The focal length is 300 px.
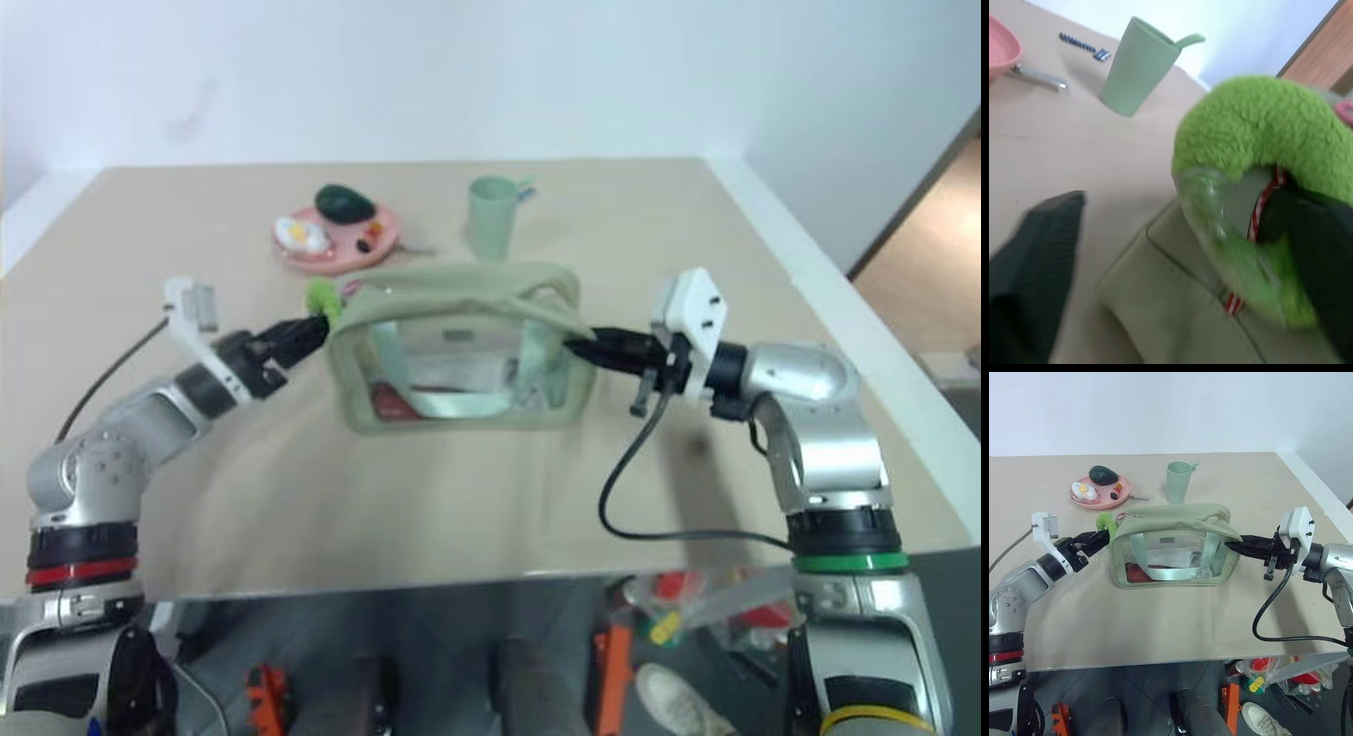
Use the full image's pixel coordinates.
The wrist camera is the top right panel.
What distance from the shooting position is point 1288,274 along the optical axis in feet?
0.310

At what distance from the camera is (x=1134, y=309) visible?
13.2 cm

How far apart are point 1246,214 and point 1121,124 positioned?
29.7 centimetres

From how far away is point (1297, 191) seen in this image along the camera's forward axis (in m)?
0.100

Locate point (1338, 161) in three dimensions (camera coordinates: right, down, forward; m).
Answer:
(0.052, -0.006, 0.095)

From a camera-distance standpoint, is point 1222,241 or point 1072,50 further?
point 1072,50

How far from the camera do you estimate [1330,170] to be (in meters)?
0.095

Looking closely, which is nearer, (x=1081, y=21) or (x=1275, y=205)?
(x=1275, y=205)

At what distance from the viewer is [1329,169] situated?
0.095 meters

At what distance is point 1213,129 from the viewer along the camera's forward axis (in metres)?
0.097

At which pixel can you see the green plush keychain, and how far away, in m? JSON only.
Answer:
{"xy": [1276, 159], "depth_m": 0.102}

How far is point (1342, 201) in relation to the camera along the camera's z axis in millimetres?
90

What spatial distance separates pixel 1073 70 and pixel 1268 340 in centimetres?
40.6

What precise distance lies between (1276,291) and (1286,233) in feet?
0.060

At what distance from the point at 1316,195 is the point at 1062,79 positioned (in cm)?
33.3

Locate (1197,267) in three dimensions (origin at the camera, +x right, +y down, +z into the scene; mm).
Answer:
(10, 33, 115)

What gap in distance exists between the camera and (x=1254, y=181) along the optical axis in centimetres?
10.6

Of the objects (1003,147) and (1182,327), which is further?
(1003,147)
